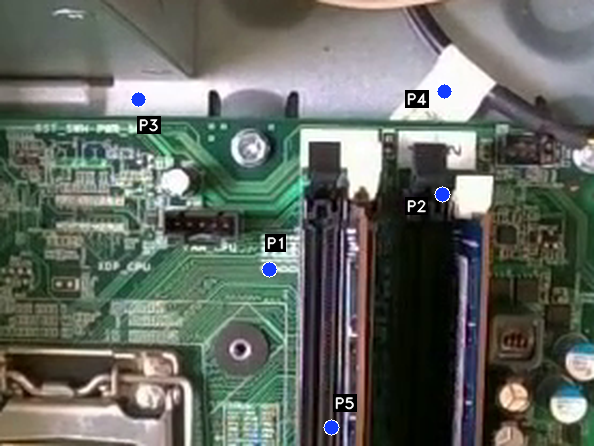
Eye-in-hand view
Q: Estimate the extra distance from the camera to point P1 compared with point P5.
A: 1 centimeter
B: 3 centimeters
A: B
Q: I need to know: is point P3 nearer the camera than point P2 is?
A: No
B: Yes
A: A
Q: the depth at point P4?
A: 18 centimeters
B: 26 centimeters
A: A
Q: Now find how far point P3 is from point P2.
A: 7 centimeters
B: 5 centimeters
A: A
